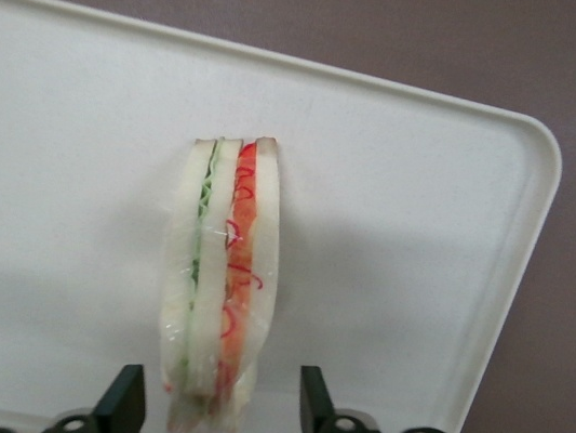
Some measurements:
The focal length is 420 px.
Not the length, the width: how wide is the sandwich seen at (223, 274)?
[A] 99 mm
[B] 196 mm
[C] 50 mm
[C] 50 mm
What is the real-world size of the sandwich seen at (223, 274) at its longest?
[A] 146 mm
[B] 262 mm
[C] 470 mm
[A] 146 mm
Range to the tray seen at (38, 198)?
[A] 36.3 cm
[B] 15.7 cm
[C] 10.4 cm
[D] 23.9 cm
[D] 23.9 cm
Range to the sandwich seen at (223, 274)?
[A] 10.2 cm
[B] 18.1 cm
[B] 18.1 cm
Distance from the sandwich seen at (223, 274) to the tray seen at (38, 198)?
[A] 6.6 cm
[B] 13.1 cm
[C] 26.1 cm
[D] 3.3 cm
[B] 13.1 cm
